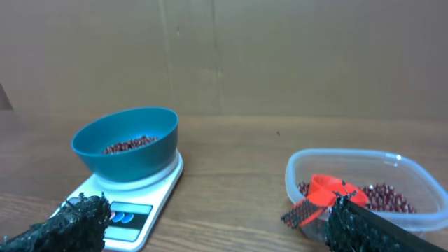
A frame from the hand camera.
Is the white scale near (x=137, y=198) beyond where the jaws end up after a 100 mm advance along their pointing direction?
Yes.
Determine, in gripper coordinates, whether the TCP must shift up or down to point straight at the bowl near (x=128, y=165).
Down.
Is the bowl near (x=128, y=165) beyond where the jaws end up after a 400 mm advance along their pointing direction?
No.
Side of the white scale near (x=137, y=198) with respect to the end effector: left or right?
Left.
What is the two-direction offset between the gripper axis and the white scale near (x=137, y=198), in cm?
Left by 12.7 cm and down by 16.8 cm.
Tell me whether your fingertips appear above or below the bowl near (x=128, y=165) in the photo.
Below.
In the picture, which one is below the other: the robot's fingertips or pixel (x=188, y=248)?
Pixel (x=188, y=248).
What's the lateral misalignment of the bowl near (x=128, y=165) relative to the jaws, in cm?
Left by 13.2 cm.
